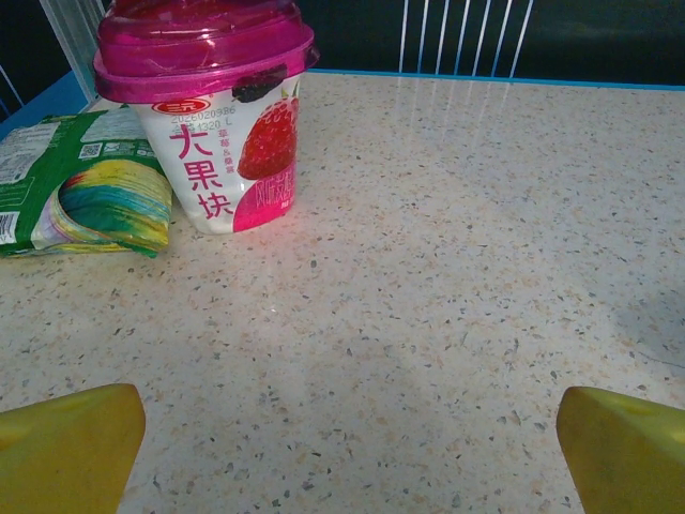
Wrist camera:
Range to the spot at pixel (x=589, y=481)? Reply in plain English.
Depth: 8.3 centimetres.
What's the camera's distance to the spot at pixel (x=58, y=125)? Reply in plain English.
About 26.9 centimetres.
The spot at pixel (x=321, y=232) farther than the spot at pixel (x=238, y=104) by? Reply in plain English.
by 6.3 centimetres
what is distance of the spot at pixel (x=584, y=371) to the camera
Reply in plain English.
18.2 centimetres or so.
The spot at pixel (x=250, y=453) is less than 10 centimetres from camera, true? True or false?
false
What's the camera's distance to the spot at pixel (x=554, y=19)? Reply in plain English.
Depth: 38.0 centimetres.
